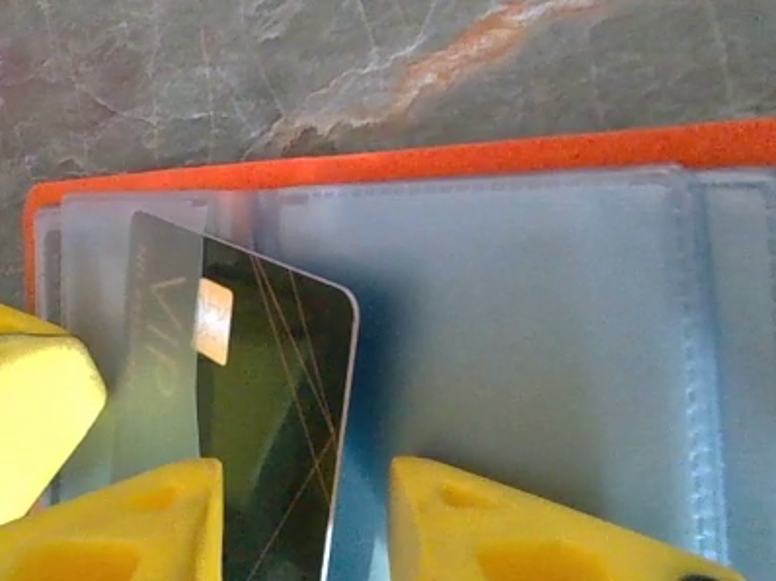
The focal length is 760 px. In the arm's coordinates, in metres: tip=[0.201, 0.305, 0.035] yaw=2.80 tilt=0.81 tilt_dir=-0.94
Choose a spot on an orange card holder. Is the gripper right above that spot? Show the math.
Orange card holder: pixel (455, 151)
Going straight down, the gripper lands at: (346, 477)
Offset right in the picture: about 0.009 m
Offset up in the picture: about 0.043 m
Picture right, in the arm's axes = (cos(yaw), sin(yaw)) = (cos(2.80), sin(2.80)) = (-0.942, 0.335)
Picture up, in the arm's axes = (-sin(yaw), cos(yaw)) = (-0.335, -0.942)
Move = offset right * picture right + offset up * picture up = 0.009 * (-0.942, 0.335) + 0.043 * (-0.335, -0.942) = (-0.023, -0.037) m
New position = tip + move = (0.201, 0.305) + (-0.023, -0.037) = (0.178, 0.268) m
Distance to move = sqrt((-0.023)^2 + (-0.037)^2) = 0.044 m
Lined up (within 0.02 m)? 0.044 >= 0.02, so no
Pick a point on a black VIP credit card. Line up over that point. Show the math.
Black VIP credit card: pixel (271, 392)
Going straight down, the gripper lands at: (346, 477)
Offset right in the picture: about -0.013 m
Offset up in the picture: about 0.008 m
Picture right, in the arm's axes = (cos(yaw), sin(yaw)) = (cos(2.80), sin(2.80)) = (-0.942, 0.335)
Picture up, in the arm's axes = (-sin(yaw), cos(yaw)) = (-0.335, -0.942)
Move = offset right * picture right + offset up * picture up = -0.013 * (-0.942, 0.335) + 0.008 * (-0.335, -0.942) = (0.010, -0.012) m
New position = tip + move = (0.201, 0.305) + (0.010, -0.012) = (0.211, 0.293) m
Distance to move = sqrt(0.010^2 + (-0.012)^2) = 0.016 m
Lined up to begin with (within 0.02 m)? 0.016 < 0.02, so yes
